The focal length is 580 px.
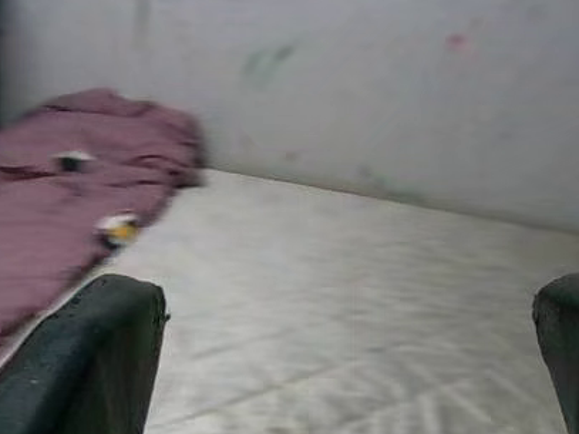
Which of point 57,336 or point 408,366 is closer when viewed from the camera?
point 57,336

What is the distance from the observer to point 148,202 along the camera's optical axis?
109.6 centimetres

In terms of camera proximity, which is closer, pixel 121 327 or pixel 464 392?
pixel 121 327

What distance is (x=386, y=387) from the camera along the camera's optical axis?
70.2cm

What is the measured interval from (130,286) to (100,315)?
0.012 metres

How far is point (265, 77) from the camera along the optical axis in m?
1.317

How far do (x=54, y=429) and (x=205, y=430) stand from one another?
581mm

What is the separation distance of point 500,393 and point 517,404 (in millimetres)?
24

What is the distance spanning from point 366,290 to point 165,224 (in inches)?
15.47

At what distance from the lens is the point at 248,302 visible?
85.0 cm

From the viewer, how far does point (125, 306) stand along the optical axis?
0.084 meters

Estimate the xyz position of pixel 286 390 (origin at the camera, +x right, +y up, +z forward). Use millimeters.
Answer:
(-3, -206, 676)

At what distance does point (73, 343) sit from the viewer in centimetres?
7.1

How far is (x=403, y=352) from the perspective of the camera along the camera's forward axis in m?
0.779

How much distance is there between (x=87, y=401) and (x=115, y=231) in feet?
3.113

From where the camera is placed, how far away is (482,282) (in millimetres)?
1003

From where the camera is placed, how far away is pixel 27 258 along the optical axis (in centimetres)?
86.1

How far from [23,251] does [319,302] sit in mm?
448

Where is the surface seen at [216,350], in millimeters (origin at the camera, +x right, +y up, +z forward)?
(-92, -171, 735)

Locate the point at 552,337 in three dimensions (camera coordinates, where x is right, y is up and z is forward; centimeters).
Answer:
(4.5, -2.1, 9.7)

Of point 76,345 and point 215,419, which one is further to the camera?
point 215,419
